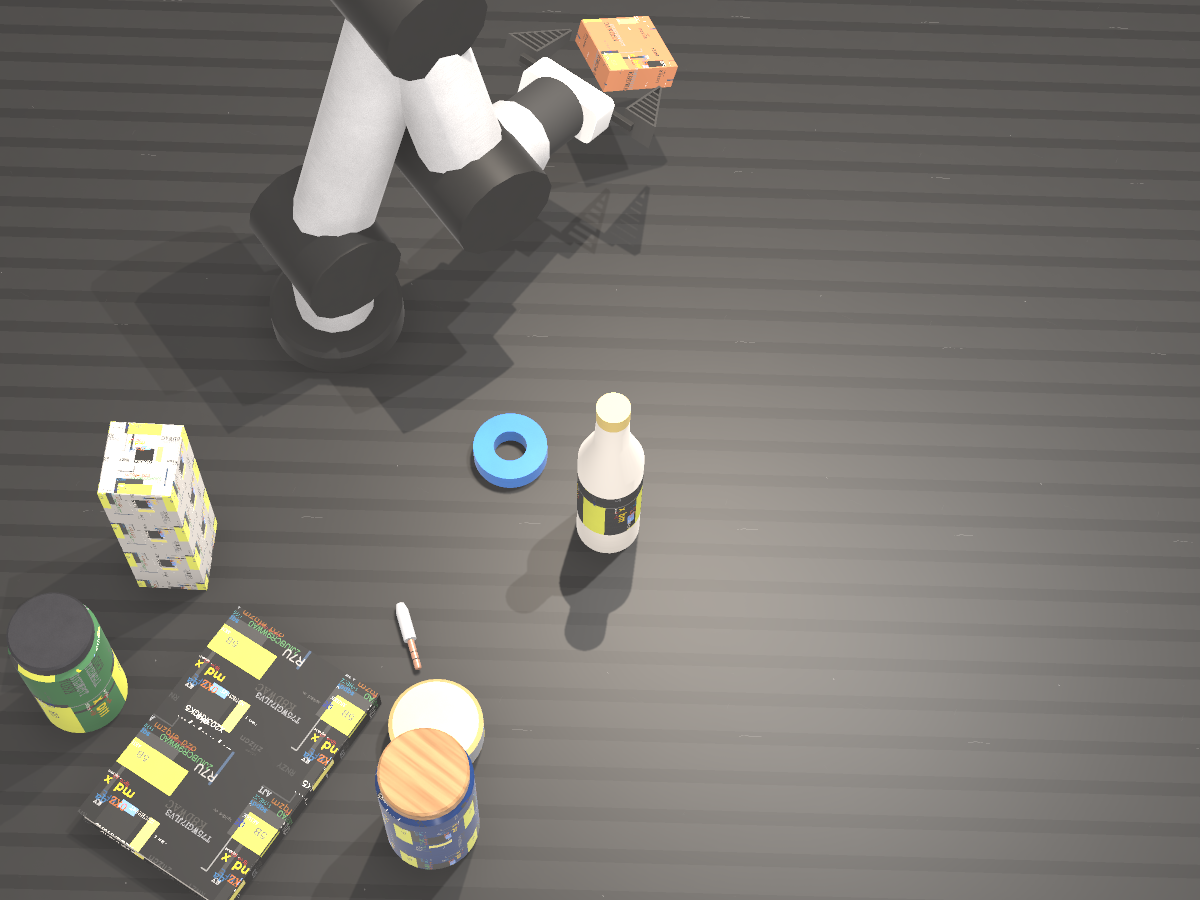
the jar at (66,662) distance to camera: 1.7 meters
the box at (158,505) distance to camera: 1.7 meters
the bottle at (610,479) distance to camera: 1.8 meters
the surface at (117,497) distance to camera: 1.7 meters
the surface at (453,320) distance to camera: 2.0 meters
the plug at (408,632) distance to camera: 1.9 meters
